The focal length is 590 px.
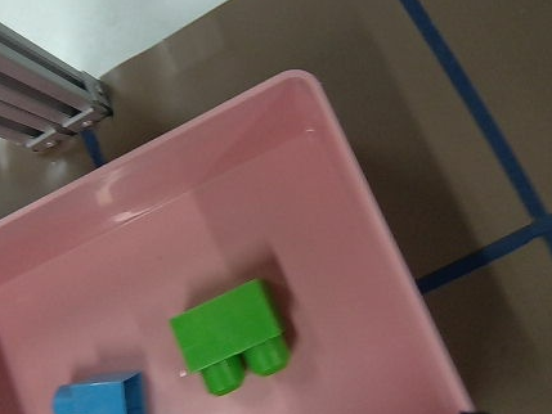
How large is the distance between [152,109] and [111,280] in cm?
12.6

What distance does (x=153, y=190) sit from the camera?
0.38 m

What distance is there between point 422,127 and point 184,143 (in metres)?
0.16

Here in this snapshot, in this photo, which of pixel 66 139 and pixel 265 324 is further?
pixel 66 139

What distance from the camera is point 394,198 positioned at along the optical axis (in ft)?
1.28

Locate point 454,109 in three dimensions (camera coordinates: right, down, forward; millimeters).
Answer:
(113, -62, 389)

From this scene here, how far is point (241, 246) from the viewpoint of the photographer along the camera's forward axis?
0.40 m

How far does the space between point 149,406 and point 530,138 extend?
306 millimetres

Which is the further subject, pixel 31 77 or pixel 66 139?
pixel 66 139

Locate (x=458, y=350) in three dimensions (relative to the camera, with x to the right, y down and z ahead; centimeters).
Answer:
(11.4, 9.0, 38.0)

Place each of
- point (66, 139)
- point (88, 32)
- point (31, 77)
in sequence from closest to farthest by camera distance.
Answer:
point (31, 77) < point (66, 139) < point (88, 32)

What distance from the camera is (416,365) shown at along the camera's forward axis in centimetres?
38.0

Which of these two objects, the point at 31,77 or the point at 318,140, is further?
the point at 318,140

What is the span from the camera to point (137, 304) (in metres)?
0.41

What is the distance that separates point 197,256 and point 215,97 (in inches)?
4.42

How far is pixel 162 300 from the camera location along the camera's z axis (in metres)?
0.41

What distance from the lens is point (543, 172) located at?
37.8 cm

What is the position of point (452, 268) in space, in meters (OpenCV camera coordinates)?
(0.110, 0.038, 0.383)

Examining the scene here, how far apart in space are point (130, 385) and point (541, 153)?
302 millimetres

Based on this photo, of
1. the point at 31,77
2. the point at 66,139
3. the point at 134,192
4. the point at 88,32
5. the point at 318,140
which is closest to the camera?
the point at 31,77

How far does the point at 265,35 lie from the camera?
412 mm

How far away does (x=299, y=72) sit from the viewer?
0.993 ft
